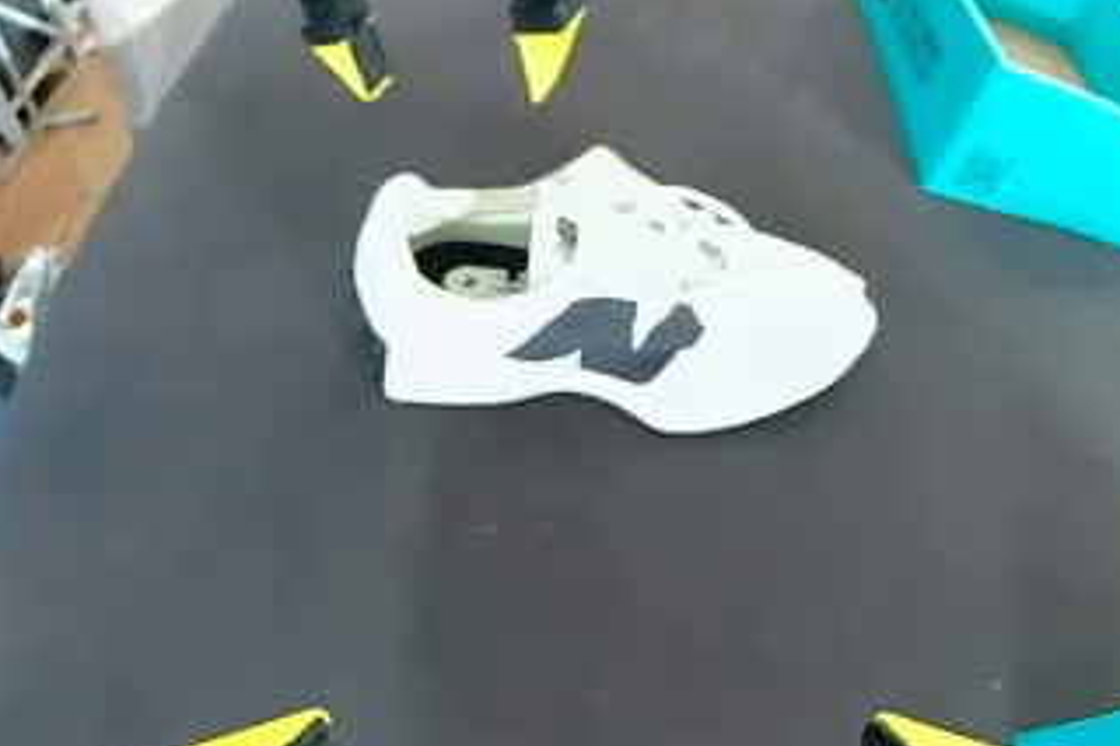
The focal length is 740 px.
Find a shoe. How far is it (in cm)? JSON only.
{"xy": [617, 288], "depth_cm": 33.7}
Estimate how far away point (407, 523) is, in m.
0.378
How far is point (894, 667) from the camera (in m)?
0.368
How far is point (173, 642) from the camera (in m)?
0.337
